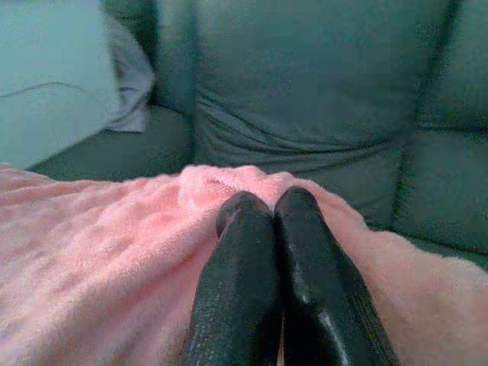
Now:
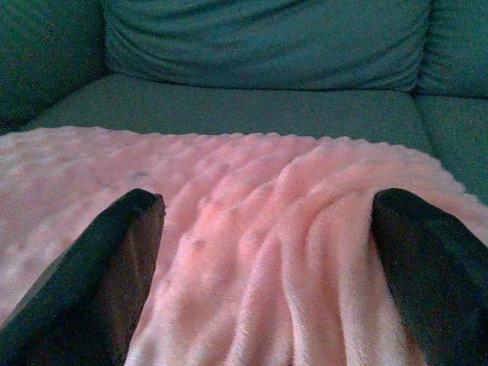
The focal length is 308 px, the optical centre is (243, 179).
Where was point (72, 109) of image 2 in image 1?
hidden
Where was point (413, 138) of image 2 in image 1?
hidden
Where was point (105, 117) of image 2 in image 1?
hidden
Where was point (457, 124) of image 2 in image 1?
hidden
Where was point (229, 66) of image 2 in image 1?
hidden
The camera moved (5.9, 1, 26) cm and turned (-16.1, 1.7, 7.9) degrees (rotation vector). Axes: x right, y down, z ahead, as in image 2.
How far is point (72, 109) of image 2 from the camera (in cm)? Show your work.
Same point in image 1: hidden, so can't triangulate
Estimated depth ≈ 41.4 cm
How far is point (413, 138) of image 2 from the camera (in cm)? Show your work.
Same point in image 1: hidden, so can't triangulate
Estimated depth ≈ 34.1 cm
